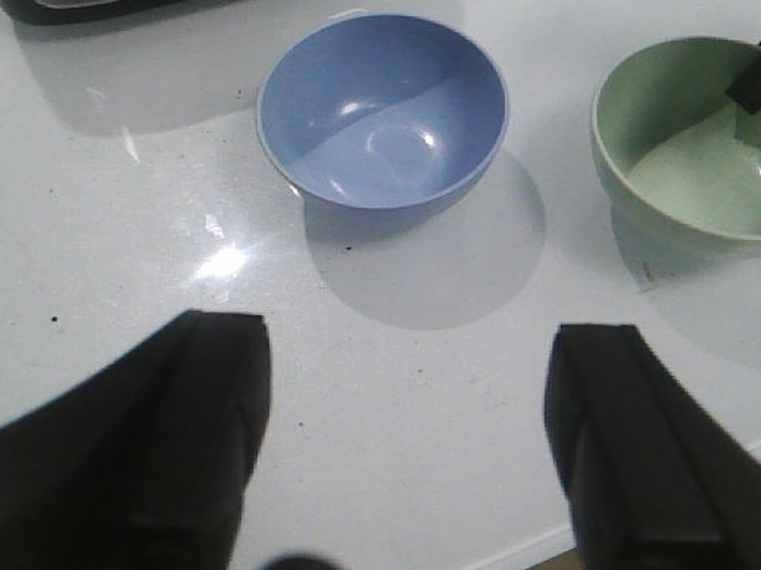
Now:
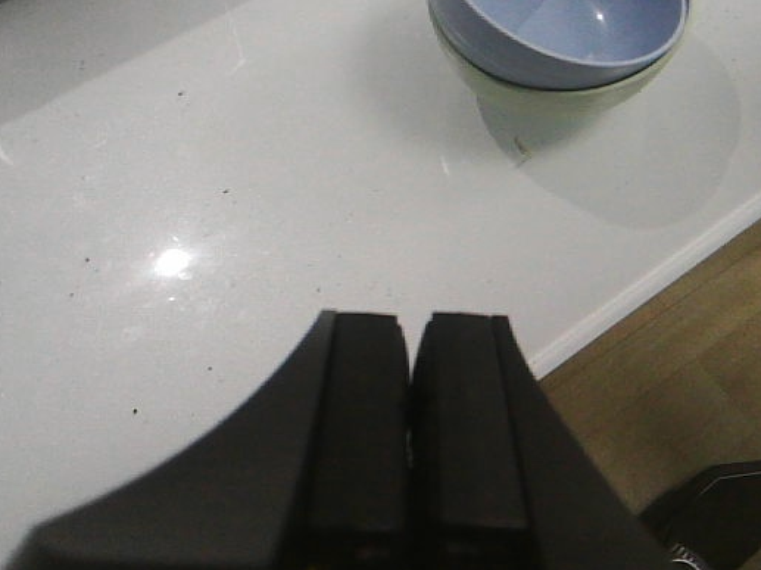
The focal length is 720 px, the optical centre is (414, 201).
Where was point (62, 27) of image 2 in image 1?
[227, 53]
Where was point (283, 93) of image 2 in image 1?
[421, 164]
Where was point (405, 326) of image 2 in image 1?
[500, 431]
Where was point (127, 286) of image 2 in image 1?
hidden
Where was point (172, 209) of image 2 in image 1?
[295, 254]
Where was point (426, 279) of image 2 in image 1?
[529, 387]
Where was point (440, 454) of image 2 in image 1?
on the gripper
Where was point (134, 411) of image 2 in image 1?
hidden
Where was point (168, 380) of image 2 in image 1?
hidden
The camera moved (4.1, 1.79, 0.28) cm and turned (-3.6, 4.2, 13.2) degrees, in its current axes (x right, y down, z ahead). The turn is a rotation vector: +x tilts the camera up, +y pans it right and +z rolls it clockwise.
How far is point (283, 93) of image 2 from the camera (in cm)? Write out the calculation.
In image 1: (421, 164)
Lens distortion: small
Without the rotation = (421, 164) rotated by (3.6, -4.2, -13.2) degrees = (355, 124)
Disparity in x = 355 - 283 = 72 px
Pixels from centre = 355 - 414 = -59 px
Depth = (focal length * move right - pixels from centre * move ahead) / disparity = (720 * 4.1 - (-59) * 0.28) / 72 = (2952 - (-16.52)) / 72 = 2968.52 / 72 = 41.2 cm
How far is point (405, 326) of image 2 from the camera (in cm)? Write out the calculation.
In image 1: (500, 431)
Lens distortion: small
Without the rotation = (500, 431) rotated by (3.6, -4.2, -13.2) degrees = (490, 362)
Disparity in x = 490 - 405 = 85 px
Pixels from centre = 490 - 414 = 76 px
Depth = (focal length * move right - pixels from centre * move ahead) / disparity = (720 * 4.1 - 76 * 0.28) / 85 = (2952 - 21.28) / 85 = 2930.72 / 85 = 34.5 cm
